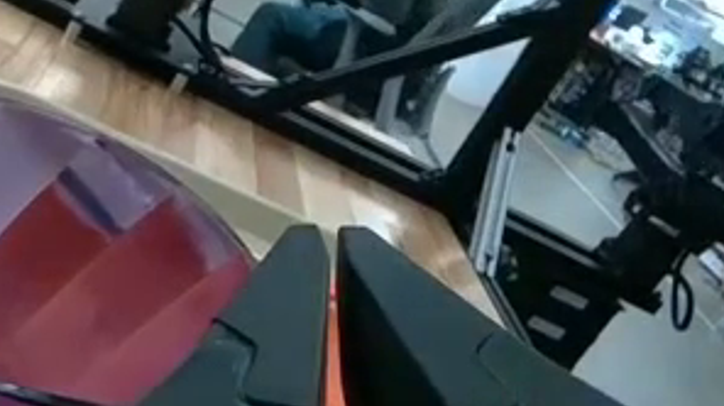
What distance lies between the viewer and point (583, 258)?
91.5 cm

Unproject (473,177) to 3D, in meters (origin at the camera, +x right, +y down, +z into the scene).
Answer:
(0.112, -0.028, 0.839)

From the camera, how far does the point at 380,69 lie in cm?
77.0

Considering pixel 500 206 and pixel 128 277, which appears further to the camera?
pixel 500 206

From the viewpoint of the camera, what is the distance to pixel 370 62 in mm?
776

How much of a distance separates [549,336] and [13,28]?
65.4 centimetres

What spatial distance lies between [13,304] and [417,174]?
693mm

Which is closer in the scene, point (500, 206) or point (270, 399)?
point (270, 399)

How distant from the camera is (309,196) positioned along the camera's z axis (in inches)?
27.17

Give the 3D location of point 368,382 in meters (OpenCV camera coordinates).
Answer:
(0.000, 0.019, 0.088)

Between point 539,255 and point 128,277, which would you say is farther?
point 539,255

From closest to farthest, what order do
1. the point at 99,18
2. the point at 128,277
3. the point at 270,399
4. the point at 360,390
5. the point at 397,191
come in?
the point at 270,399 → the point at 360,390 → the point at 128,277 → the point at 99,18 → the point at 397,191

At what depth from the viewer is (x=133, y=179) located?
17.1 centimetres

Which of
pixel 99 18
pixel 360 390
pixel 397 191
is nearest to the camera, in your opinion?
pixel 360 390

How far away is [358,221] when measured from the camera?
70.2cm

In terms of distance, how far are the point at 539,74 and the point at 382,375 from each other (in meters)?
0.75

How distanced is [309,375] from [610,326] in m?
1.03

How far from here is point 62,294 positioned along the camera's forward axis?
0.17 m

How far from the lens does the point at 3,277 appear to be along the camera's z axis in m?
0.17

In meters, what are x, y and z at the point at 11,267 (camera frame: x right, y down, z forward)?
(-0.078, 0.014, 0.171)

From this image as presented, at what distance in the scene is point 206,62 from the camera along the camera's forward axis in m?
0.75

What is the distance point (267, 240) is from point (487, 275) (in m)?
0.27

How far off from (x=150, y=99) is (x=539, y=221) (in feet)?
1.55
